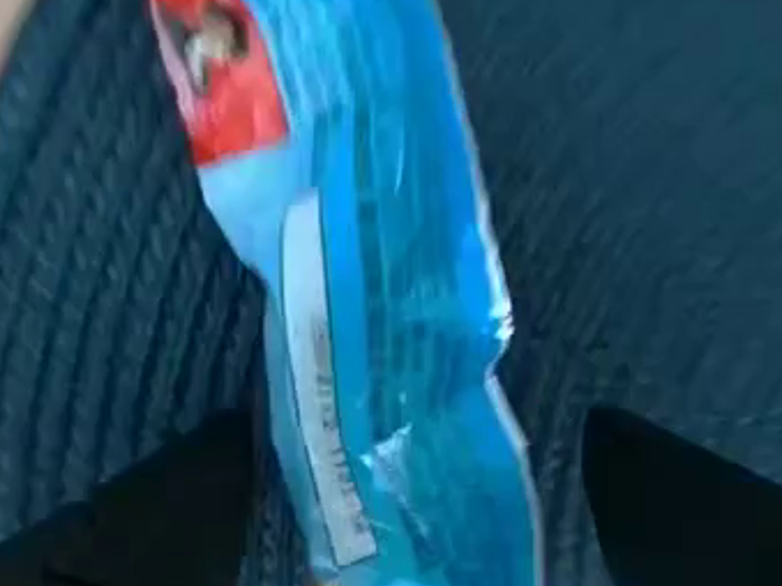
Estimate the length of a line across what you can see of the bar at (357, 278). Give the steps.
Actual size ≈ 2.9 cm
Edges: (267, 298), (497, 248)
Size in the image = sqrt((497 - 267)^2 + (298 - 248)^2) = 235 px
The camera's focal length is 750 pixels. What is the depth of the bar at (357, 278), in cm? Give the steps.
Distance = focal length * actual size / size in the image = 750 * 2.9 / 235 = 9.3 cm
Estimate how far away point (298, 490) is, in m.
0.093
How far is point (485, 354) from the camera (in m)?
0.093
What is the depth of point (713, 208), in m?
0.123
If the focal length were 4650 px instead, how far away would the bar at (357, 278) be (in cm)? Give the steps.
Distance = focal length * actual size / size in the image = 4650 * 2.9 / 235 = 57.4 cm
